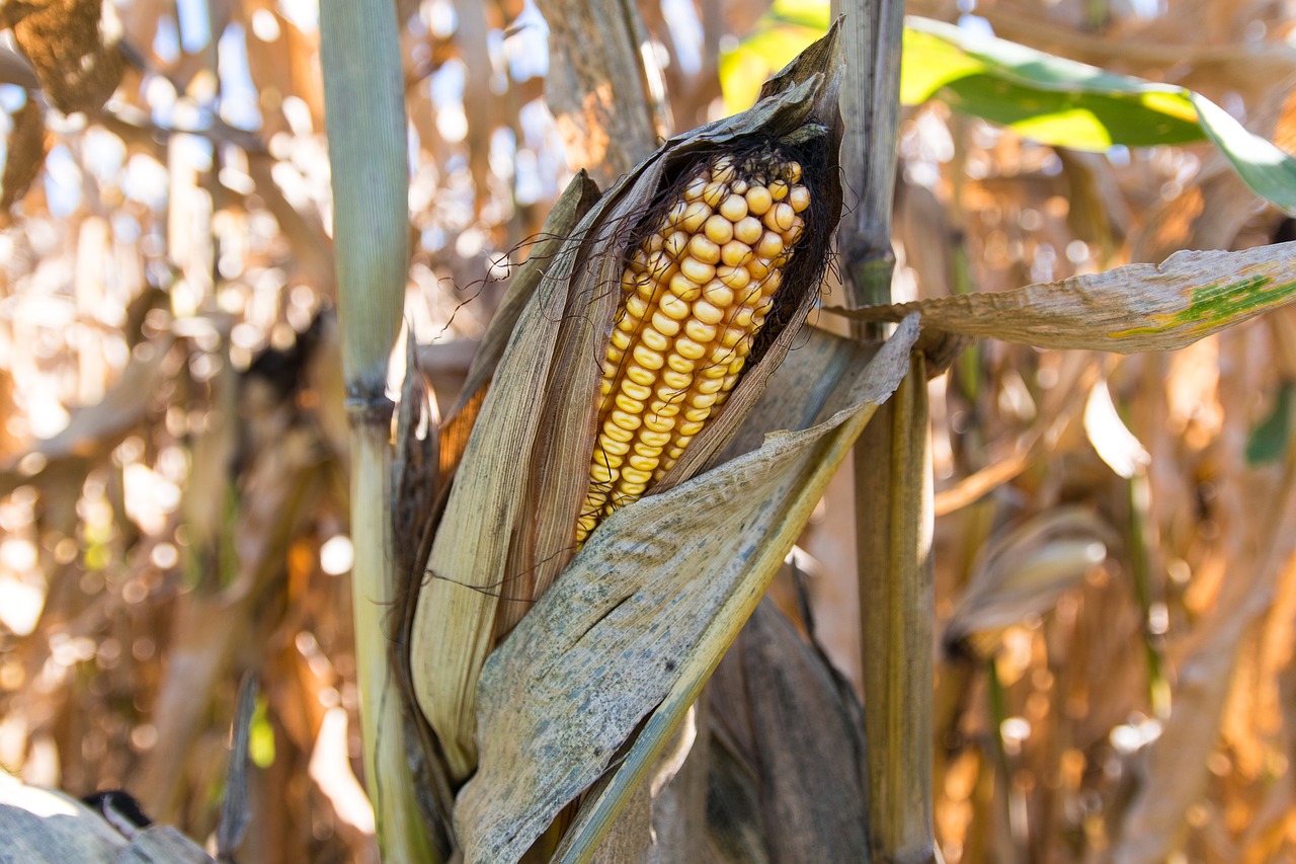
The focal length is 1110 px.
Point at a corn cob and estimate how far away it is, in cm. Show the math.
Location: (689, 322)
Edges: (583, 540), (766, 151)
Span in pixels = sqrt((766 - 583)**2 + (540 - 151)**2) = 430 px
Real span ~ 12.8 cm
Depth = focal length * real span / span in pixels = 1110 * 12.8 / 430 = 33.0 cm
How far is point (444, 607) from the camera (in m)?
0.367
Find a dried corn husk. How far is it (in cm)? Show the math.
Location: (561, 407)
Edges: (416, 693), (831, 33)
Span in pixels = sqrt((831 - 416)**2 + (693 - 33)**2) = 780 px
Real span ~ 24.9 cm
Depth = focal length * real span / span in pixels = 1110 * 24.9 / 780 = 35.4 cm
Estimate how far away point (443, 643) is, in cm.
37.0
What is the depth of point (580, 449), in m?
0.353
